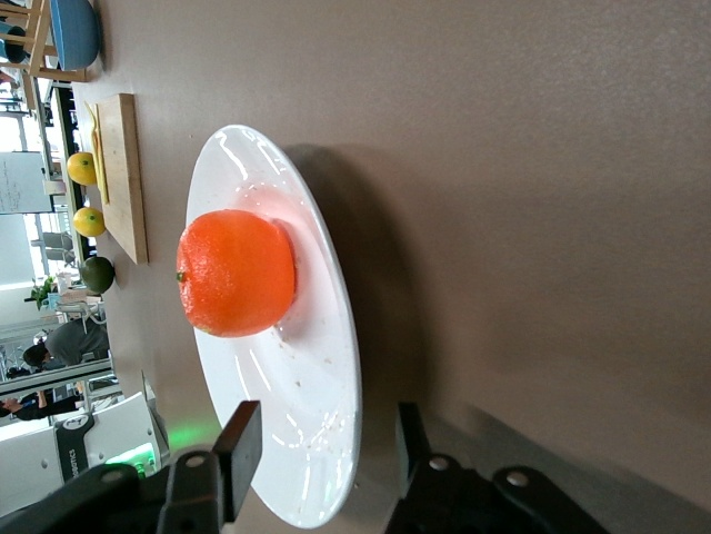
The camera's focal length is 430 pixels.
- Which object lies further away from the lens, the plate or the orange?
a) the plate b) the orange
- a
- In the real world, how wide is the orange?
a) 0.064 meters b) 0.038 meters
- a
